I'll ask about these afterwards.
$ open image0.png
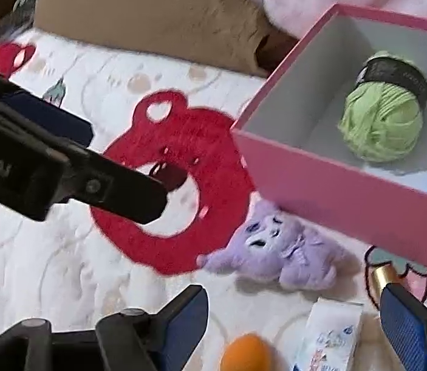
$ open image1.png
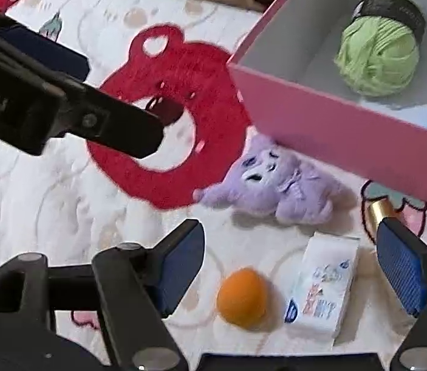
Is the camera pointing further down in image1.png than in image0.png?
yes
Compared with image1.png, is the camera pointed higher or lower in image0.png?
higher
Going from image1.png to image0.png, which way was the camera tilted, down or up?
up
